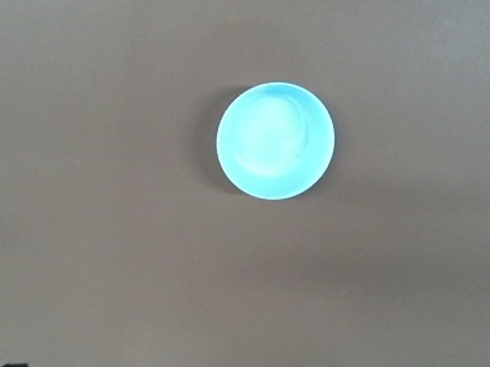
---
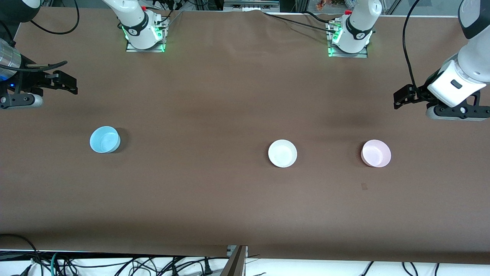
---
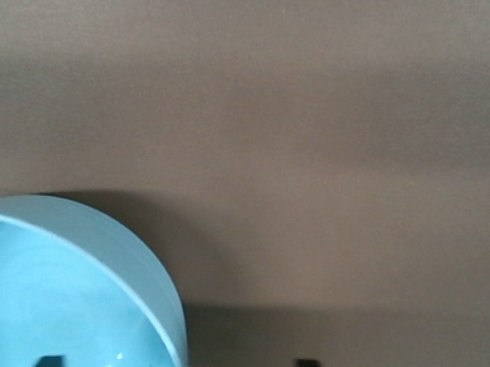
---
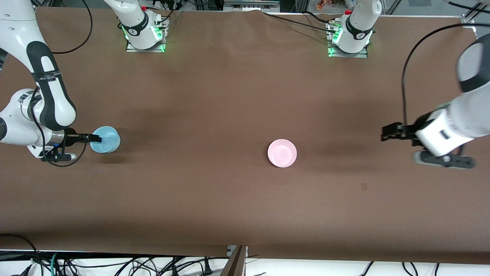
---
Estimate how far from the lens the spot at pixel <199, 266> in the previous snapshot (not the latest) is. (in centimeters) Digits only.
17.6
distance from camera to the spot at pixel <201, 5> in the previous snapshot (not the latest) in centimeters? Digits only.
15.0
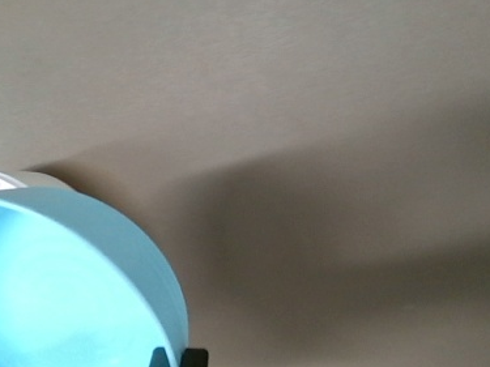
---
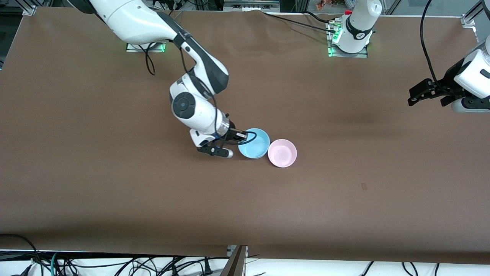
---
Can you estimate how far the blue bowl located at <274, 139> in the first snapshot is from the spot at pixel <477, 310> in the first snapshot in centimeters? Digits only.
33.9
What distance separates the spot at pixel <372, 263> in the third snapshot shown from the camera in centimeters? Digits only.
17.1
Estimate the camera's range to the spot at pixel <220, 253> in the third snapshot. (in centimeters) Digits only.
17.3
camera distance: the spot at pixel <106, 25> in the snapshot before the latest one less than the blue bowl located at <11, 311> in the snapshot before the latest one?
no
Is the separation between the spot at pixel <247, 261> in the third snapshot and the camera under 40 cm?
yes
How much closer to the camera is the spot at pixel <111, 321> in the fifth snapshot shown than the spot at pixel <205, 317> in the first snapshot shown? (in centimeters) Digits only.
42.1
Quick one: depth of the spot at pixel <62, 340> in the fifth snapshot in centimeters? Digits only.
19.2
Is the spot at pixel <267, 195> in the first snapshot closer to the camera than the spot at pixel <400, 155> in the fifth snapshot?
no
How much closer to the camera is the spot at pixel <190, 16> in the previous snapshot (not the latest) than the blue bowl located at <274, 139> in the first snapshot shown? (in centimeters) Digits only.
29.1
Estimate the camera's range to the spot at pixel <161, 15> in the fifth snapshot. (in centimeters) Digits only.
27.0
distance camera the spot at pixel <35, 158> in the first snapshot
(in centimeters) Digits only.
54.0
